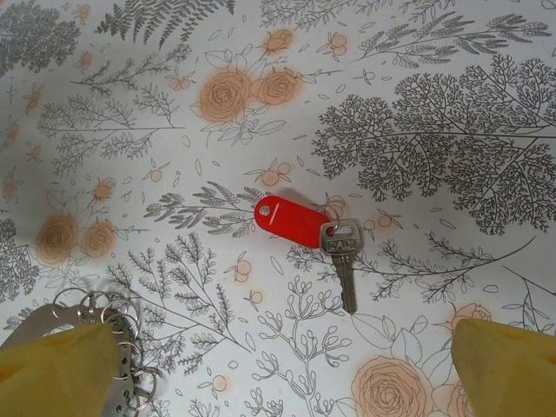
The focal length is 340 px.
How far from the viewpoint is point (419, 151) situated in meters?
0.201

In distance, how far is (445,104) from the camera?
20.3 cm

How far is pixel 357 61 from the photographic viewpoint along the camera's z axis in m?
0.227

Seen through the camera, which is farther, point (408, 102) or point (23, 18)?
point (23, 18)

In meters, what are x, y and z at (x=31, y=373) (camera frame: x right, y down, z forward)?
(-0.049, 0.032, 0.065)

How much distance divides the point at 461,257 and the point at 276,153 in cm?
12.7

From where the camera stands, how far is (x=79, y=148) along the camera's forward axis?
0.924 feet

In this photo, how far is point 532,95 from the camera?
19.0 centimetres

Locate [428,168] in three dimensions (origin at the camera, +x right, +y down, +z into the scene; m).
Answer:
(0.086, -0.023, 0.197)

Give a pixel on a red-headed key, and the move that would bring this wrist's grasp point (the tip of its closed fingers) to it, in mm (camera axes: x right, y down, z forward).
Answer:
(295, 220), offset (8, -28, 110)

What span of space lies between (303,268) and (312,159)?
69 mm

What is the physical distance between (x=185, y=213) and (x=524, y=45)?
0.236 metres

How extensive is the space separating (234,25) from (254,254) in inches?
7.16

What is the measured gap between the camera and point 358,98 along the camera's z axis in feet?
0.723

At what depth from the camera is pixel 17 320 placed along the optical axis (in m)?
0.257

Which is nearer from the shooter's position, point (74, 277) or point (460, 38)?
point (460, 38)

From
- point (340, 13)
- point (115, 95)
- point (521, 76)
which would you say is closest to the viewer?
point (521, 76)

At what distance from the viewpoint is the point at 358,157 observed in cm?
21.1
